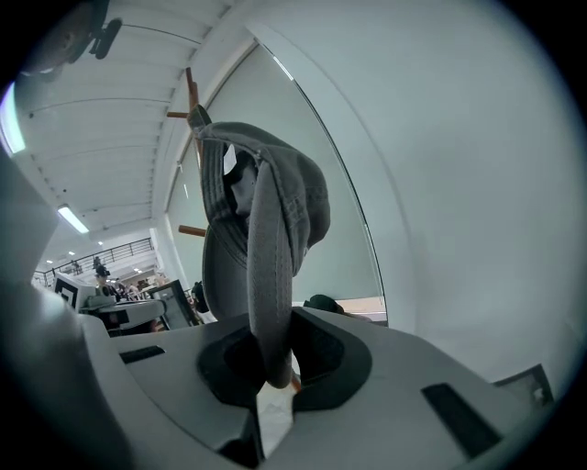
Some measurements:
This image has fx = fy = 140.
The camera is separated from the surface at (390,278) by 34.0cm.
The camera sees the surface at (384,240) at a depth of 32.9cm.
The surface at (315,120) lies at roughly 54.5cm from the camera.
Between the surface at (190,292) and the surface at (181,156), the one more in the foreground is the surface at (181,156).
